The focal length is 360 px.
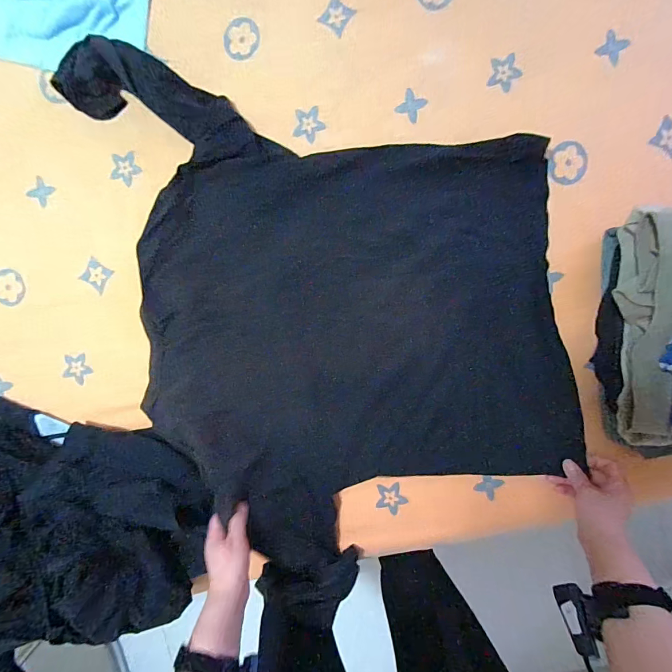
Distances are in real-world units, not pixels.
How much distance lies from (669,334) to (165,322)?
2.202 ft

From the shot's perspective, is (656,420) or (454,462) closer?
(656,420)

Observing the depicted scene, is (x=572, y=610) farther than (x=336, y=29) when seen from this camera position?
No

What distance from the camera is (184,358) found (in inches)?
21.74

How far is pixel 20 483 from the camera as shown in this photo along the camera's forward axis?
509 millimetres

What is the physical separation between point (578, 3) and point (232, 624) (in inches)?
37.74

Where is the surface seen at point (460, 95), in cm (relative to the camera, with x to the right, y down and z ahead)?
(18.2, -34.9, 56.6)

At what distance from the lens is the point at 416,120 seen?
1.847ft

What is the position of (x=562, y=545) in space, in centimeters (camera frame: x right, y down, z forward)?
(30.3, 28.6, 47.2)

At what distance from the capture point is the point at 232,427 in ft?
1.78

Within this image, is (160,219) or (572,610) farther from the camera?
(160,219)

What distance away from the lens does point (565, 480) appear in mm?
500

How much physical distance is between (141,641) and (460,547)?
106.5cm

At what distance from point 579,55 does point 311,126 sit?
40.1 cm

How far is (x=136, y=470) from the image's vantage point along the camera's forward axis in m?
0.52

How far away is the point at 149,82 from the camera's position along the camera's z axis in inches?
20.91

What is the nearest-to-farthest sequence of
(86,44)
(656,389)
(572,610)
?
(572,610)
(656,389)
(86,44)

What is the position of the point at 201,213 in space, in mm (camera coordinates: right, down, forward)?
(-203, -178, 549)

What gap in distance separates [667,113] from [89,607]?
1073 millimetres

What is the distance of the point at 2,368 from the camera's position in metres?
0.57

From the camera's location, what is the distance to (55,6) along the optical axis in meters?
0.57

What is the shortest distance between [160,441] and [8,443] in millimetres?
230

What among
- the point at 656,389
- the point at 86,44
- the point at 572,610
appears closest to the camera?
the point at 572,610
